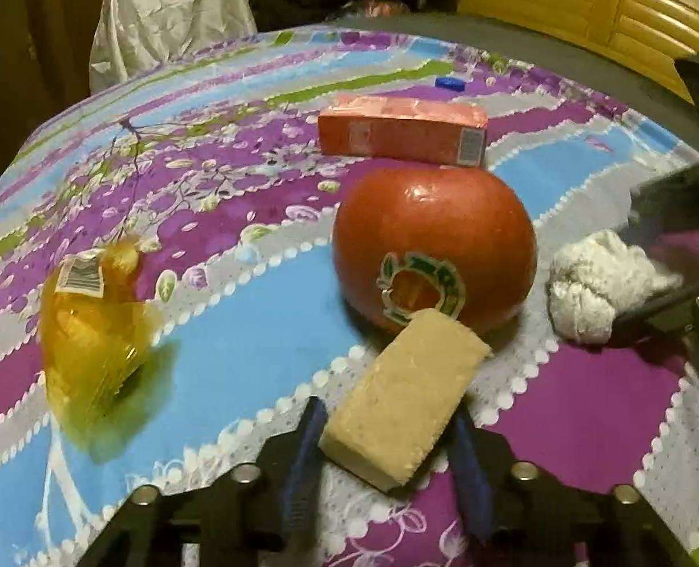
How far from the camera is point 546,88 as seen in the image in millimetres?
420

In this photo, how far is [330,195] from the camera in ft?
0.709

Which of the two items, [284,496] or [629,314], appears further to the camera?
[629,314]

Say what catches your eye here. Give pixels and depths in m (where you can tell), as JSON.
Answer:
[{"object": "yellow wrapper", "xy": [93, 321], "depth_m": 0.116}, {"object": "pink carton", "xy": [400, 128], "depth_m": 0.252}, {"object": "tan sponge block", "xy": [406, 395], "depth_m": 0.087}, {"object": "wooden headboard", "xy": [612, 3]}, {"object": "striped bedspread", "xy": [247, 310], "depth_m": 0.152}, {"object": "white pillow", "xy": [167, 13]}]

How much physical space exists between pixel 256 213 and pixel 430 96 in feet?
0.950

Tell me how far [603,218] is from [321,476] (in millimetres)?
236

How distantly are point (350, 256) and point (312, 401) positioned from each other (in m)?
0.052

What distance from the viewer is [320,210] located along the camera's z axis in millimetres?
203

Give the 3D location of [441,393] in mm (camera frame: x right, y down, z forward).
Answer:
(24, 29, 88)

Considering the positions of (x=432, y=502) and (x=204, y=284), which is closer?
(x=432, y=502)

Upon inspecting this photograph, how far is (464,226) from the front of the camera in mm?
110

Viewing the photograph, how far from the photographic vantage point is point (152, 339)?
0.142 m

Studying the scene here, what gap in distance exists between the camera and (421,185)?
4.53 inches

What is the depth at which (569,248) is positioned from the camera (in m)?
0.134

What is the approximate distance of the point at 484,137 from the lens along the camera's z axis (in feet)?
0.785

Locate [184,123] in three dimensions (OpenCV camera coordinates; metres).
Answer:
(-0.192, -0.187, 0.342)

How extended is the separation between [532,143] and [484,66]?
30.9cm

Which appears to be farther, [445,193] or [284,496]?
[445,193]
